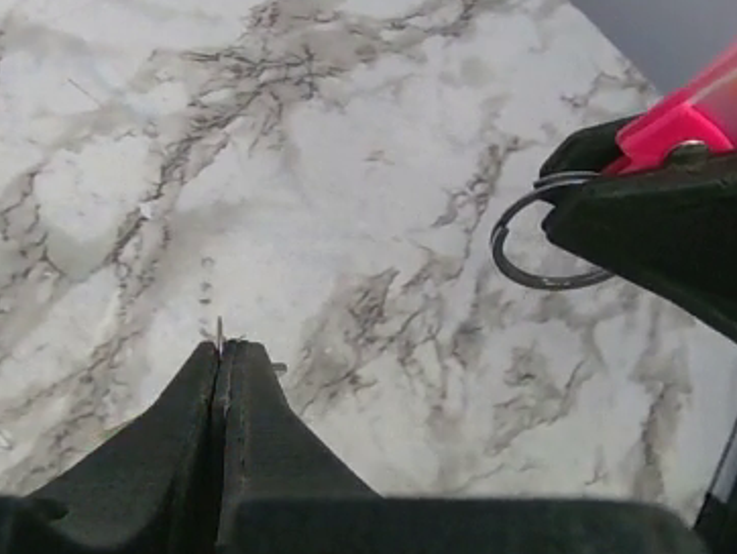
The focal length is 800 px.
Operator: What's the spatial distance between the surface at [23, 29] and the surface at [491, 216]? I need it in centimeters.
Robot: 26.7cm
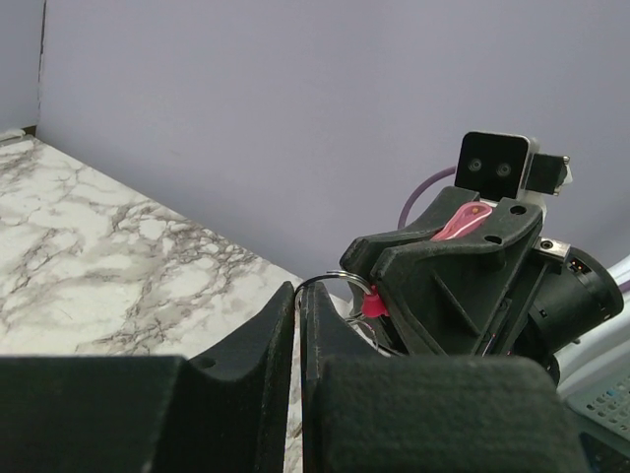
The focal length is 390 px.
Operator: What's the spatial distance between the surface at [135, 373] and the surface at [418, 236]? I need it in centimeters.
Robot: 14.8cm
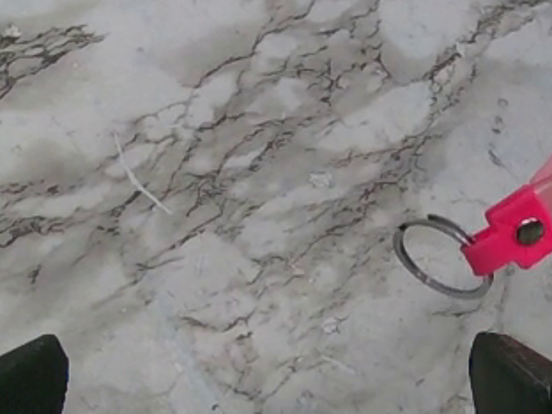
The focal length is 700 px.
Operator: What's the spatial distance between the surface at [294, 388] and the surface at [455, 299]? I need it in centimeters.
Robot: 9.0cm
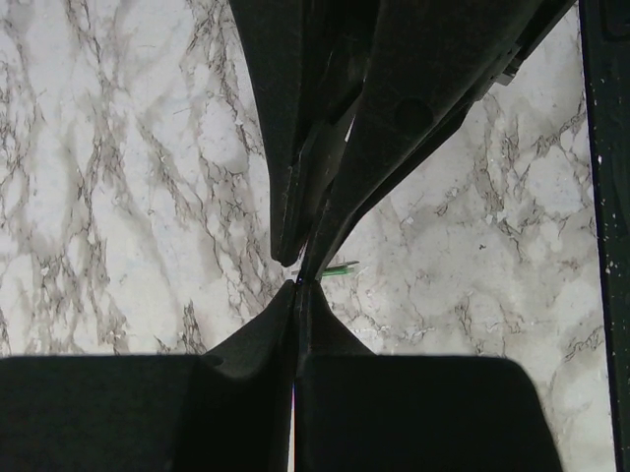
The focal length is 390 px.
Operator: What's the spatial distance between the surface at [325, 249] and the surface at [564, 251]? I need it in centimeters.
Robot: 28.9cm
